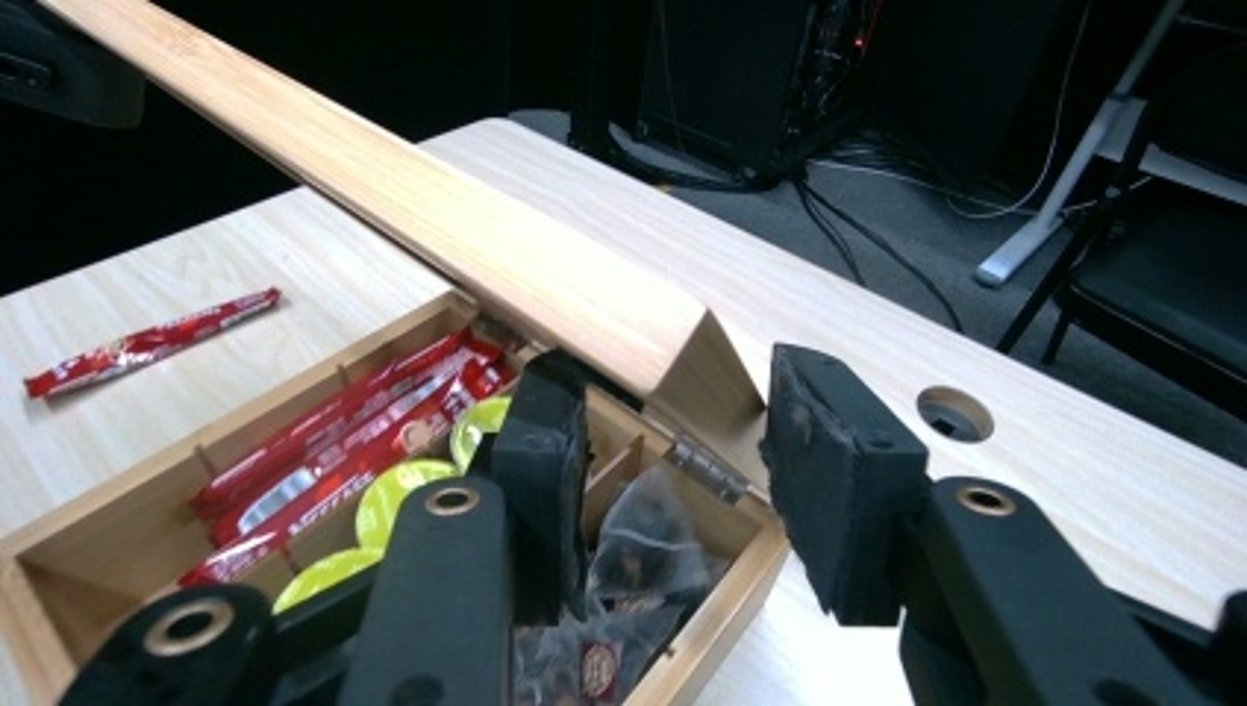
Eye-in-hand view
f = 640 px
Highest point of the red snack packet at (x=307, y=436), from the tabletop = 71 millimetres
